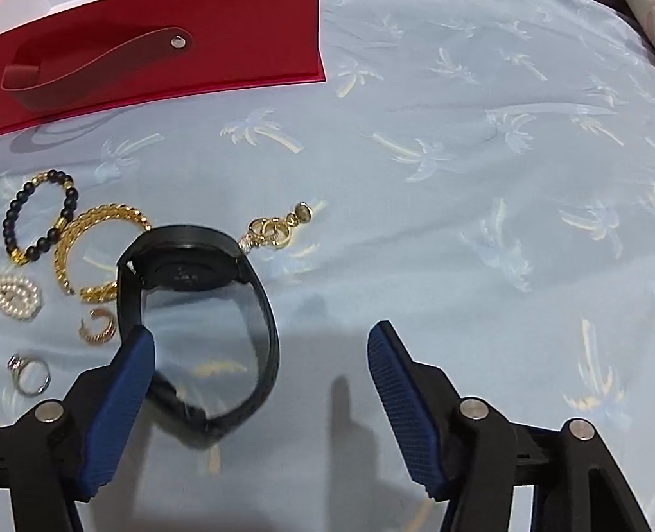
Ranking the point at column 164, row 383 and the point at column 36, row 119 by distance from the camera, which comes out farther? Tell me briefly.
The point at column 36, row 119, by depth.
Does the camera see the point at column 300, row 377 from a shorter distance than the point at column 135, row 399? (yes/no)
no
Could you estimate how far the point at column 83, row 203 is from the camera? Tell me briefly.
It's 7.9 in away.
Depth of the point at column 276, row 314 from the viewer? Tell me briefly.
Depth: 6.6 in.
Work out how far the point at column 382, row 335 is from the camera's viewpoint. Tell me briefly.
That's 4.5 in.
For the log: distance between the point at column 382, row 335 and the point at column 300, row 377? Tell me briefly.
2.1 in
Find the real distance, not the image one, between the point at column 164, row 383 and the point at column 36, row 119. Tell me briefly.
Roughly 10.3 in in a straight line.
